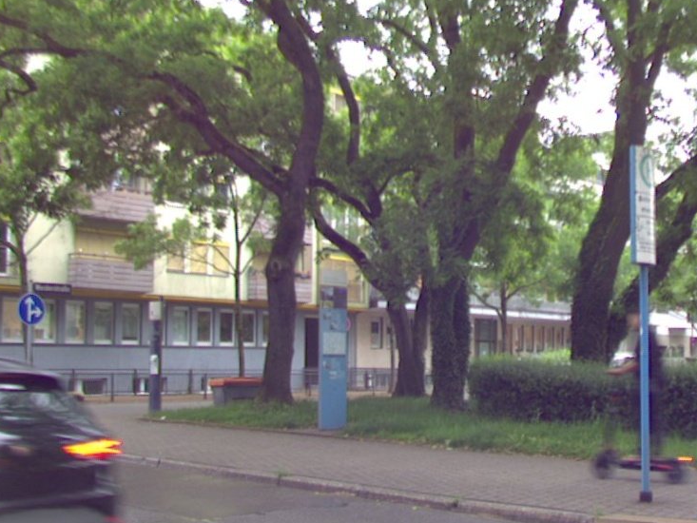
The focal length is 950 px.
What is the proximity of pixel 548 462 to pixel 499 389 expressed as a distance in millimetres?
4873

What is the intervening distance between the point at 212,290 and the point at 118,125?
21944mm

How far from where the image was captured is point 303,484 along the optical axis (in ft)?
37.2

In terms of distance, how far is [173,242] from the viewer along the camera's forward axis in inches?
1443

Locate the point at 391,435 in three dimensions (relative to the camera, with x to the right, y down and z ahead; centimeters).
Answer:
(71, 275, 1522)

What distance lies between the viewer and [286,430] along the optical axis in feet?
56.1

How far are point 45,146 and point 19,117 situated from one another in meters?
2.32

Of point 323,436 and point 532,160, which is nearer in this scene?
point 323,436

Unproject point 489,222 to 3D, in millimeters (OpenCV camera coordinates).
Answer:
(2717, -722, 18103)

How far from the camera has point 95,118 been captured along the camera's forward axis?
985 inches

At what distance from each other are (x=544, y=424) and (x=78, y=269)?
86.4 ft

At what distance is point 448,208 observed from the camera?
18310mm

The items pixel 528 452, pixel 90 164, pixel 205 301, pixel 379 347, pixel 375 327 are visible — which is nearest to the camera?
pixel 528 452

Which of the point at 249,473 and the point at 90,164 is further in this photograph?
the point at 90,164

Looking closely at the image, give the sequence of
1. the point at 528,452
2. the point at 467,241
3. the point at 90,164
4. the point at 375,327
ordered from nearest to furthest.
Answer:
the point at 528,452 < the point at 467,241 < the point at 90,164 < the point at 375,327

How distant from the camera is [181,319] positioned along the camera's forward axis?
144 feet

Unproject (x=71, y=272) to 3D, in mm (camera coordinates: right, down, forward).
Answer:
(-10746, 479, 38392)

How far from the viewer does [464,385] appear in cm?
2034

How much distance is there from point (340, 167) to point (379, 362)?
30560mm

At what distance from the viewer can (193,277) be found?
43.0 m

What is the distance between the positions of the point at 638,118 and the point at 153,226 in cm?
1988

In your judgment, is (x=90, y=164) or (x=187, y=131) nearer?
(x=187, y=131)

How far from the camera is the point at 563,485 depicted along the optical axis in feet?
34.1
